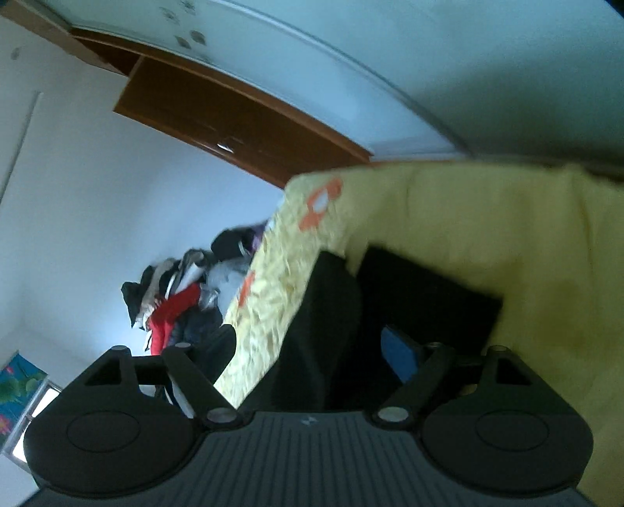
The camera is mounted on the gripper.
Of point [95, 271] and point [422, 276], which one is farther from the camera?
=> point [95, 271]
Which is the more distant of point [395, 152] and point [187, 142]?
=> point [187, 142]
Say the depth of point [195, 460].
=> 0.04 meters
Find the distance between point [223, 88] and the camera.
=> 1.94 meters
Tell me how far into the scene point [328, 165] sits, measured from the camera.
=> 2.29 meters
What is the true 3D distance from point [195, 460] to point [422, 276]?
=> 0.16 meters
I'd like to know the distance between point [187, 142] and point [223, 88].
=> 0.53 meters
